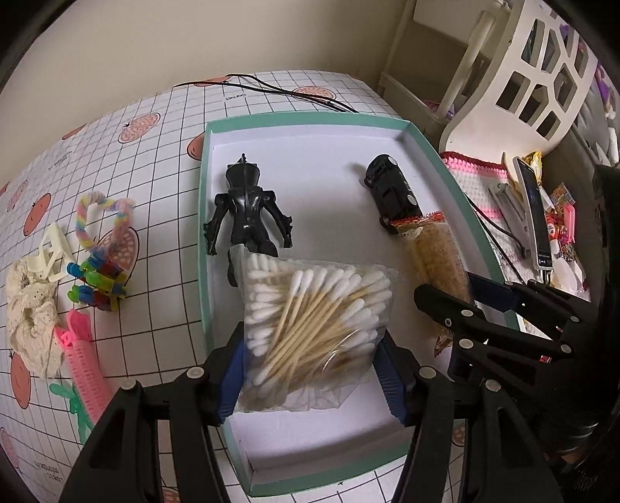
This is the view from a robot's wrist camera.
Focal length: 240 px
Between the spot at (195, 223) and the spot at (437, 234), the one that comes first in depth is the spot at (437, 234).
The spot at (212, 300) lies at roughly 5.6 inches from the camera.
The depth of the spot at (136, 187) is 7.1 inches.
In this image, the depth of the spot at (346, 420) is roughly 5.0 inches.
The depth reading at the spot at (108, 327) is 5.0 inches.
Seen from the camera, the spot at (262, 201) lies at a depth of 6.3 inches.
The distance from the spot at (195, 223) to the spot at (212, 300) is 2.7 inches.
